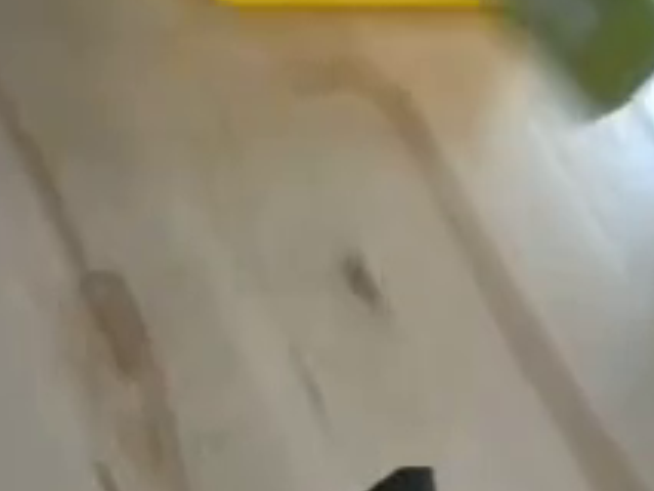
Prompt: How much farther than the point at (213, 357) is the point at (290, 56) from the camera?
A. 71 mm
B. 311 mm
C. 148 mm
Response: A

Prompt: From the viewpoint of this shot, is the point at (302, 216) under 410 mm away?
A. No
B. Yes
Response: B

Prompt: Which is farther away in this picture, the point at (440, 388) or the point at (452, 115)?
A. the point at (440, 388)
B. the point at (452, 115)
Response: B

Prompt: What's the distance from my viewpoint to the point at (560, 302)?
A. 66 mm
B. 310 mm
C. 143 mm
Response: B

Prompt: What distance is the point at (327, 332) from the camera at?
A. 284 mm
B. 176 mm
Response: A

Prompt: Distance of the point at (560, 302) relative to the point at (302, 216)?
A. 83 mm
B. 160 mm
Response: A

Prompt: How far does the point at (327, 332) sit from the point at (290, 56)?
A. 182 mm
B. 103 mm
Response: B

